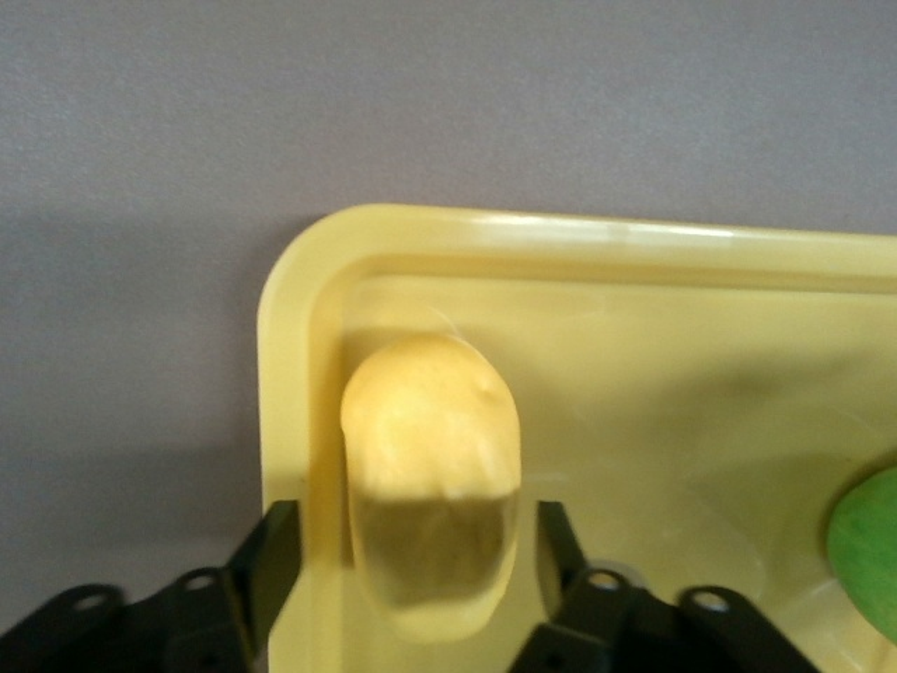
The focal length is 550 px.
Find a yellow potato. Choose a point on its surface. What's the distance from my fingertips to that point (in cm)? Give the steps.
Where the fingertips would meet: at (418, 547), depth ≈ 16.4 cm
Yellow potato: at (432, 477), depth ≈ 14.7 cm
Forward = object depth - fingertip depth = 14.7 - 16.4 = -1.7 cm
Right of the fingertips ≈ 0.5 cm
Down from the fingertips ≈ -2.6 cm
Total distance = √(forward² + right² + down²) = √((-1.7)² + 0.5² + (-2.6)²) = 3.1 cm
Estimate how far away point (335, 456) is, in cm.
18.4
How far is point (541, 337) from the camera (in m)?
0.191
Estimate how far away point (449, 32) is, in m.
0.167
